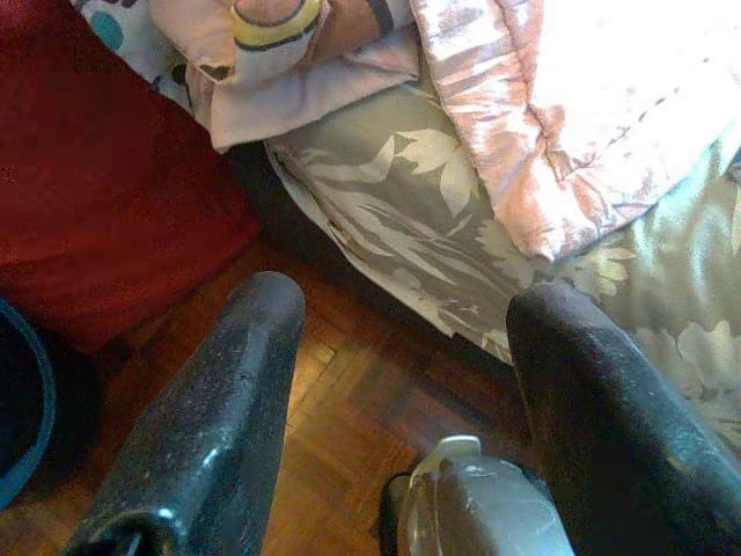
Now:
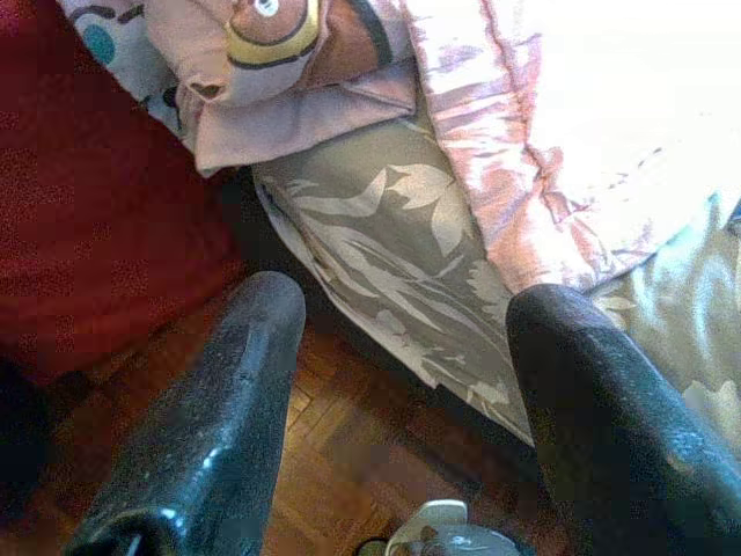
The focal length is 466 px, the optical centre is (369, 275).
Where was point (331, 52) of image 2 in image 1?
[334, 26]
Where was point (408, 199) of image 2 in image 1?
[416, 164]
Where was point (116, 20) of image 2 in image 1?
[120, 4]
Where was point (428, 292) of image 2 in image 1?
[441, 249]
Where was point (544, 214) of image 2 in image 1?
[547, 173]
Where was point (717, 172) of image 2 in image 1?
[718, 119]
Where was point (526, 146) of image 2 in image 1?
[528, 106]
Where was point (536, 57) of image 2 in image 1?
[537, 14]
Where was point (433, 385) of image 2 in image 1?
[450, 334]
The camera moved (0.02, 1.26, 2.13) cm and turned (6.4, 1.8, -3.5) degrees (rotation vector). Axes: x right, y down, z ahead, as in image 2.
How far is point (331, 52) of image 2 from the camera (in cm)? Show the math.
Same point in image 1: (334, 26)
Lens distortion: small
With the camera's turn undone = (334, 26) rotated by (-6.4, -1.8, 3.5) degrees = (334, 87)
Parallax in y = 87 - 52 = 35 px
Pixels from centre = 87 - 275 = -188 px
Depth = (focal length × move down - pixels from centre × move ahead) / parallax = (466 × 1.26 - (-188) × 2.13) / 35 = (587.16 - (-400.44)) / 35 = 987.6 / 35 = 28.2 cm
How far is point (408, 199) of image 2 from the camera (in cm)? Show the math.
Same point in image 1: (416, 164)
Lens distortion: small
With the camera's turn undone = (416, 164) rotated by (-6.4, -1.8, 3.5) degrees = (405, 221)
Parallax in y = 221 - 199 = 22 px
Pixels from centre = 221 - 275 = -54 px
Depth = (focal length × move down - pixels from centre × move ahead) / parallax = (466 × 1.26 - (-54) × 2.13) / 22 = (587.16 - (-115.02)) / 22 = 702.18 / 22 = 31.9 cm
